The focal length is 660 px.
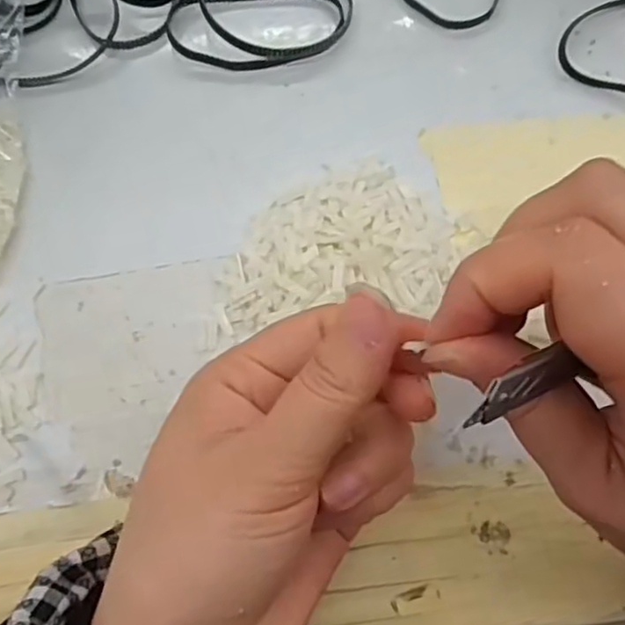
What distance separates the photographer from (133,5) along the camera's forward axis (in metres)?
0.284

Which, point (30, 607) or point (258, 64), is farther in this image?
point (258, 64)

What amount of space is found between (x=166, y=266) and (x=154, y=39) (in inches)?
3.90

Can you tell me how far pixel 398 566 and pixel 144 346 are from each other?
12.3cm

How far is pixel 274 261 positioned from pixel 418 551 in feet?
0.388

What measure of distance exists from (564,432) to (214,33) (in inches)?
8.42

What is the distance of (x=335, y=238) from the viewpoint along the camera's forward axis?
25.4 cm

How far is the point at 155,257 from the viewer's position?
0.262 metres

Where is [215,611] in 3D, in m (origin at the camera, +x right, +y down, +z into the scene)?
(-0.024, 0.075, 0.159)

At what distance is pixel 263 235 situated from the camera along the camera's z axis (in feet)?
0.860

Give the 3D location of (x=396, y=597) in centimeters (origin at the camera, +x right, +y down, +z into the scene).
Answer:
(2.9, 9.9, 22.3)

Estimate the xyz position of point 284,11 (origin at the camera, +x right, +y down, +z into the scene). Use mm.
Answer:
(-12, -126, 291)

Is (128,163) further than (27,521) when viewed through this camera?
Yes

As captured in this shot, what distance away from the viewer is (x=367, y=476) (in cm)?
18.4

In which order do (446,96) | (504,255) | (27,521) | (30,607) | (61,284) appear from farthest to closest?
1. (446,96)
2. (61,284)
3. (27,521)
4. (30,607)
5. (504,255)

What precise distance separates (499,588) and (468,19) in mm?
230

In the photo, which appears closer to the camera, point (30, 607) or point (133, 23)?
point (30, 607)

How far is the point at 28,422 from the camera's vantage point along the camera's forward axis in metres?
0.241

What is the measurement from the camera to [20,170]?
0.265 meters

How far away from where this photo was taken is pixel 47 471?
0.776ft

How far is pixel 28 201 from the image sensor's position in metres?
0.262

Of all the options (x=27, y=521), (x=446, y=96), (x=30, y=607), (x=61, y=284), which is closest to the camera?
(x=30, y=607)

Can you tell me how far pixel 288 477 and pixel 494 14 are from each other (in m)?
0.230
